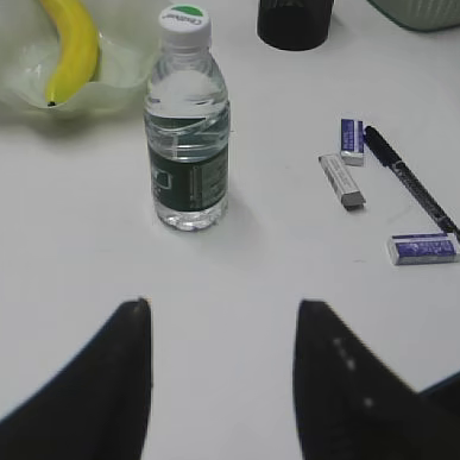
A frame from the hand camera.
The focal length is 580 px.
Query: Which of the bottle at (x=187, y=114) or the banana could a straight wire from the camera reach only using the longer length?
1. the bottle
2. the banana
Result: 2
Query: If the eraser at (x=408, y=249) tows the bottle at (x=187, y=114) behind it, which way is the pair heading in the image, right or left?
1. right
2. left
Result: 1
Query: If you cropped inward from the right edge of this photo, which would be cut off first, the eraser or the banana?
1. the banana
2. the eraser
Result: 2
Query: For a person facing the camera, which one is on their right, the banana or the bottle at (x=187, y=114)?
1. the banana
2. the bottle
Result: 1
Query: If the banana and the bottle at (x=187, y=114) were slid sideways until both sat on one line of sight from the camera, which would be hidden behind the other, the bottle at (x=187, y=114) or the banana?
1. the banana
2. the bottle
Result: 1
